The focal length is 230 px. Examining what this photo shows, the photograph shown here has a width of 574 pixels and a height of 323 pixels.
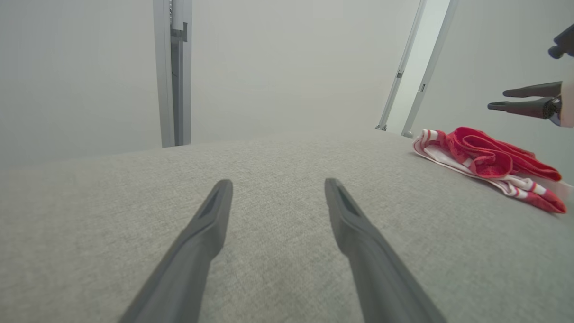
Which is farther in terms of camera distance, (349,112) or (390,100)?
(390,100)

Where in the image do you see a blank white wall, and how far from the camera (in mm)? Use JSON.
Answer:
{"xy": [287, 59], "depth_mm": 651}

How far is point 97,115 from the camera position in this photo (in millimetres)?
409

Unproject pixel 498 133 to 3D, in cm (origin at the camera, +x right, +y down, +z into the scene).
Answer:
(78.7, -10.6, 85.7)

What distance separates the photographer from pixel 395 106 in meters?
1.175

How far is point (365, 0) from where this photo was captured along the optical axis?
29.91 inches

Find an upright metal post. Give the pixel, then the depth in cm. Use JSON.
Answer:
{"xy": [176, 68], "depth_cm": 48.0}

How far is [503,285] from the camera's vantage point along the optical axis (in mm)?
121

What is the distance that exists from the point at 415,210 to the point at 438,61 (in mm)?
1068

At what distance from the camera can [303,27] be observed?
64.4 cm

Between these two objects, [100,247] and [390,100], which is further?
[390,100]

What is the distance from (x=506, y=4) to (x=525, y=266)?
108.1cm

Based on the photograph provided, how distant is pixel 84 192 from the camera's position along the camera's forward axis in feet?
0.468

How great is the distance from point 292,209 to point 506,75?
1077mm

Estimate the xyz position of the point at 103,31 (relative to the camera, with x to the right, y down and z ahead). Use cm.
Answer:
(-30.2, -21.5, 37.2)

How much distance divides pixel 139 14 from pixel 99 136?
0.231 m

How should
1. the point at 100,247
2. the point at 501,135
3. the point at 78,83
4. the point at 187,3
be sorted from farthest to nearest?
1. the point at 501,135
2. the point at 187,3
3. the point at 78,83
4. the point at 100,247

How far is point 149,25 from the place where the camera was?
0.414 m

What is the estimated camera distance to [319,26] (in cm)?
67.6
